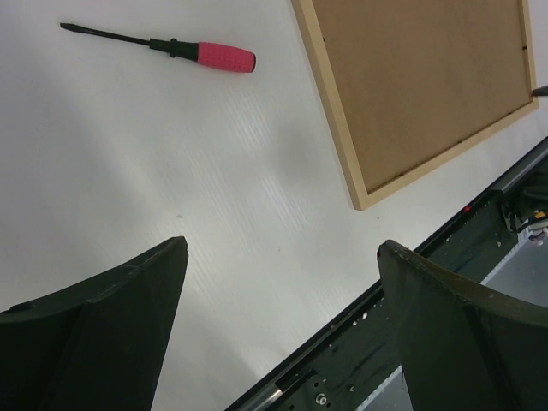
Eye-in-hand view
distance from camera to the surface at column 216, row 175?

0.339 m

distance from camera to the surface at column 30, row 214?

0.272 m

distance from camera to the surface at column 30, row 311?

0.071 m

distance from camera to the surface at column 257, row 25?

0.338 m

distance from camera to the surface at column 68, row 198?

0.283 m

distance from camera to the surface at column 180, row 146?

0.320 m

